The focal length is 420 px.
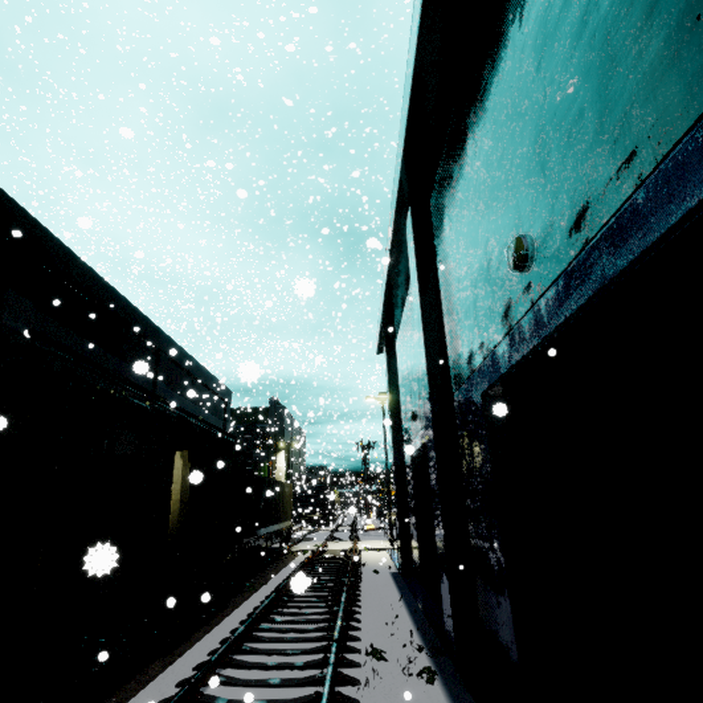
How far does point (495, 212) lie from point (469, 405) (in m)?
3.48

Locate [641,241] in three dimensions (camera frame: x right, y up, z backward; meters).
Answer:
(2.11, 0.80, -3.23)

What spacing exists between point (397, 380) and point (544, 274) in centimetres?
1508

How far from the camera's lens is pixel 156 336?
64.0 ft

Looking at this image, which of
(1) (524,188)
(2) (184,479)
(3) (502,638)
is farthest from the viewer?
(2) (184,479)

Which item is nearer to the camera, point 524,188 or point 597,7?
point 597,7

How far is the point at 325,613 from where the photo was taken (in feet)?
36.1

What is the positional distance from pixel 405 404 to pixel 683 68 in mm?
15196

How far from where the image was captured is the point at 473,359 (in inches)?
300

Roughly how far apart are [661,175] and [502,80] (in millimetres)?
3660

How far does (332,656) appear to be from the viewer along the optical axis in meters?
7.19

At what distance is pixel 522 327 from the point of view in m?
5.43

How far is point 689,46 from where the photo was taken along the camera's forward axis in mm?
2756

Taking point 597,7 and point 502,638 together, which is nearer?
point 597,7

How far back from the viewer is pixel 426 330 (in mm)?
9733

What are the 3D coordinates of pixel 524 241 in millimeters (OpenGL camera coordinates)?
(1981, 1260, -5006)

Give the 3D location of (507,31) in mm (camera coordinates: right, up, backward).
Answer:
(1961, 4047, -5551)

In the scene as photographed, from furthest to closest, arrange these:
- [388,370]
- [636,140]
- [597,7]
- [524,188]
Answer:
[388,370] > [524,188] > [597,7] > [636,140]

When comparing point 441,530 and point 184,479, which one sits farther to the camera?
point 184,479

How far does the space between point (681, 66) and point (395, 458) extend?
55.7 ft

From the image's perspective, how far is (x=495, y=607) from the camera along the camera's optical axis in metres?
6.89

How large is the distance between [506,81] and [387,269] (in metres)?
8.31

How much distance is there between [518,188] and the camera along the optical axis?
5.40 meters
